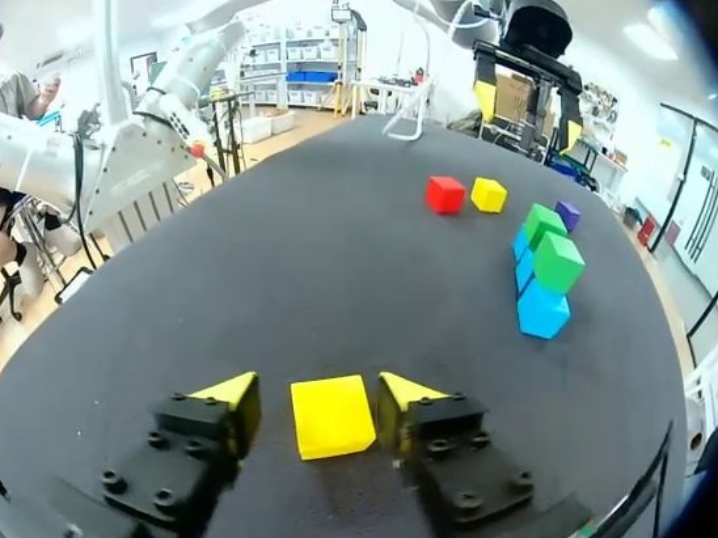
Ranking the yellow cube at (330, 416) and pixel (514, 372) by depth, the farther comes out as pixel (514, 372).
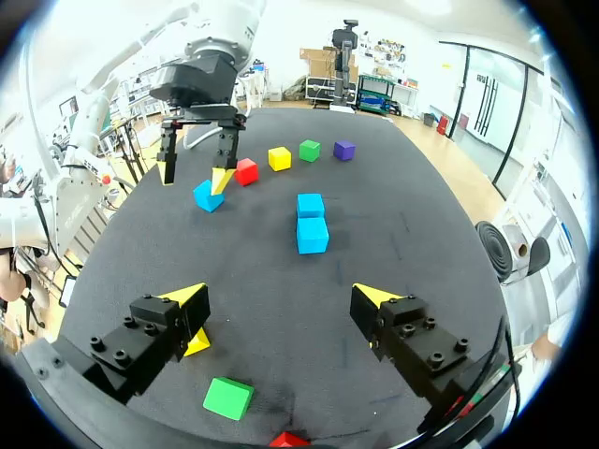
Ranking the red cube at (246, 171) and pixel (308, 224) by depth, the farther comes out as the red cube at (246, 171).
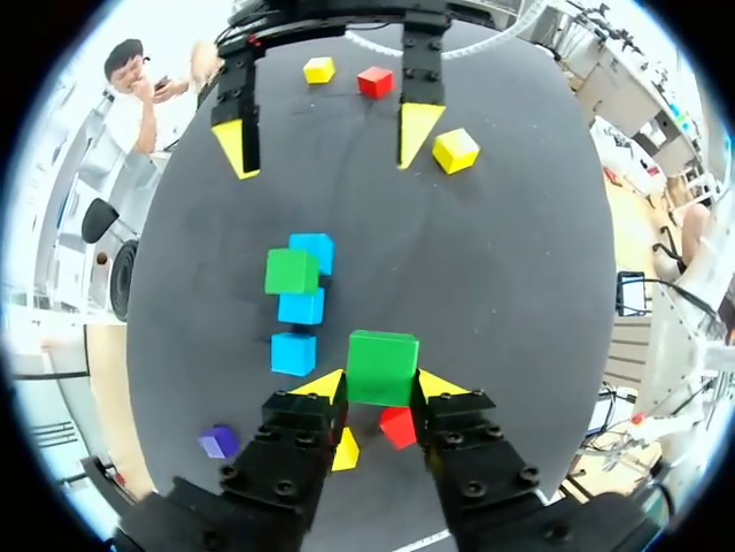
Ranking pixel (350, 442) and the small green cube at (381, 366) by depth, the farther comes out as pixel (350, 442).
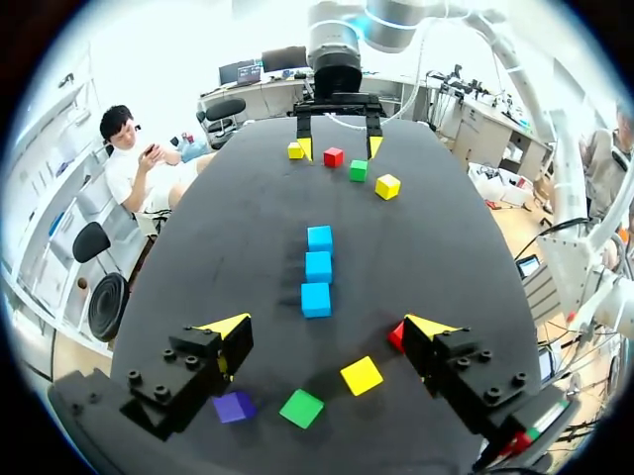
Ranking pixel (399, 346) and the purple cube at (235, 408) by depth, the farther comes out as pixel (399, 346).
